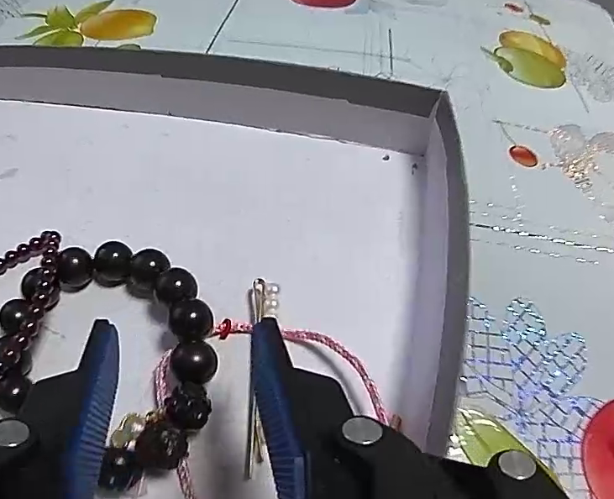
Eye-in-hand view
Depth estimate for pixel (x=237, y=225), please. Give it in cm. No need to be exact. Just the number.
20
Compute the depth of pixel (x=146, y=207) in camera coordinates. Give it in cm. No need to be exact. Just the number.
20
Which is nearest the camera out of pixel (x=123, y=50) and pixel (x=34, y=400)?
pixel (x=34, y=400)
Would you say pixel (x=76, y=308) is behind pixel (x=399, y=166), depth-wise, from the camera's view?
No
Tell me the distance from the camera to pixel (x=329, y=346). Give it in cm. No need to be exact. Just the number.
17
Estimate the true distance between pixel (x=76, y=308) and pixel (x=399, y=166). Give it in cm. No need to be exact. Just the number.
15
